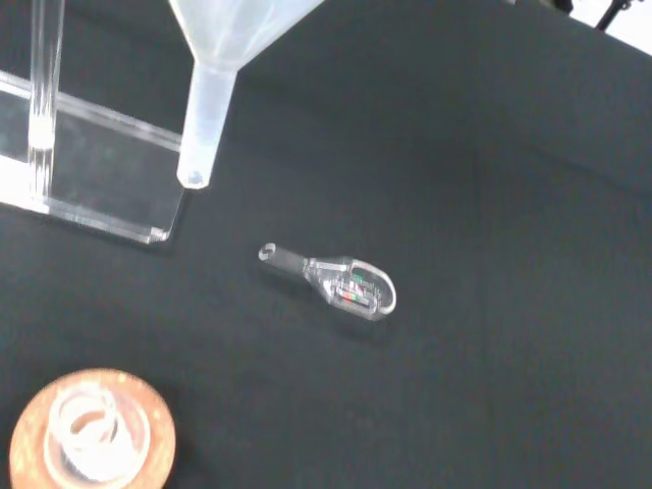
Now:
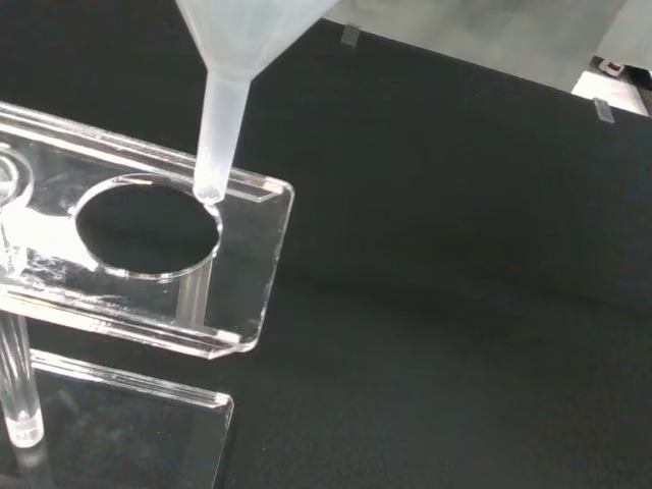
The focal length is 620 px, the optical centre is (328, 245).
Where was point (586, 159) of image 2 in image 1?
[486, 30]
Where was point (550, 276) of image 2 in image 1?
[443, 108]
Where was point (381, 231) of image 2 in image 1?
[314, 55]
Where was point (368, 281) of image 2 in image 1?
[301, 88]
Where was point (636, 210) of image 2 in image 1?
[518, 73]
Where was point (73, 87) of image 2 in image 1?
out of view
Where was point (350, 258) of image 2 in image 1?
[288, 70]
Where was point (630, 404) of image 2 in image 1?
[486, 196]
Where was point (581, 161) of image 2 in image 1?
[481, 31]
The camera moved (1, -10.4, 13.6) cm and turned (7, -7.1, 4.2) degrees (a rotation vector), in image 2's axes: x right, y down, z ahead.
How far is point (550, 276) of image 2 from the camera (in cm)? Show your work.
Same point in image 1: (443, 108)
Lens distortion: small
Corrected for the turn = (443, 108) rotated by (-7, 7.1, -4.2) degrees = (514, 172)
Parallax in y = 172 - 276 = -104 px
Pixels from centre = 172 - 245 = -73 px
Depth = (focal length * move down - pixels from centre * move ahead) / parallax = (620 * (-10.4) - (-73) * 13.6) / (-104) = (-6448 - (-992.8)) / (-104) = -5455.2 / (-104) = 52.5 cm
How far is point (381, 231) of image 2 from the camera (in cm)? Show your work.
Same point in image 1: (314, 55)
Lens distortion: small
Corrected for the turn = (314, 55) rotated by (-7, 7.1, -4.2) degrees = (380, 133)
Parallax in y = 133 - 231 = -98 px
Pixels from centre = 133 - 245 = -112 px
Depth = (focal length * move down - pixels from centre * move ahead) / parallax = (620 * (-10.4) - (-112) * 13.6) / (-98) = (-6448 - (-1523.2)) / (-98) = -4924.8 / (-98) = 50.3 cm
